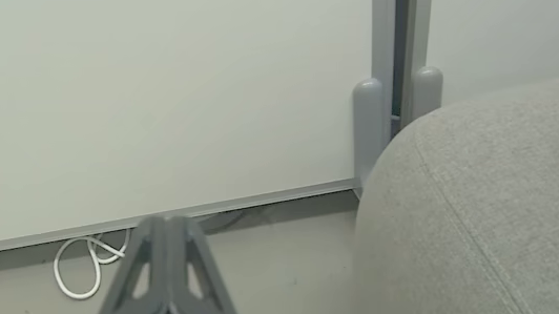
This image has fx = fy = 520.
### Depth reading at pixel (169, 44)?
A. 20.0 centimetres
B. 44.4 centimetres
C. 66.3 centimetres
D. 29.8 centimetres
C.

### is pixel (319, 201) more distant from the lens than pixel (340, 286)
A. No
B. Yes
B.

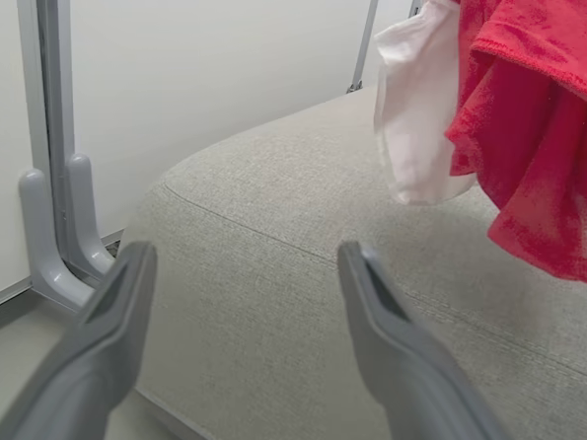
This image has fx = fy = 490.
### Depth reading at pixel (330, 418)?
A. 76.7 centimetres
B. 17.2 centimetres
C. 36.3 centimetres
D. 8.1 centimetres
C.

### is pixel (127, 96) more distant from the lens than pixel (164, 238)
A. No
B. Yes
B.

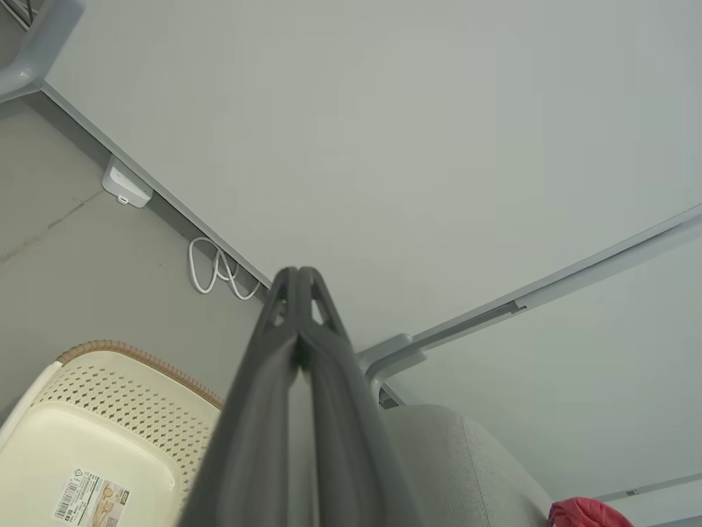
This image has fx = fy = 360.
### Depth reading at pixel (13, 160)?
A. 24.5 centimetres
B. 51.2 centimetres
B.

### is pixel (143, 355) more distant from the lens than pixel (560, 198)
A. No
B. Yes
A.

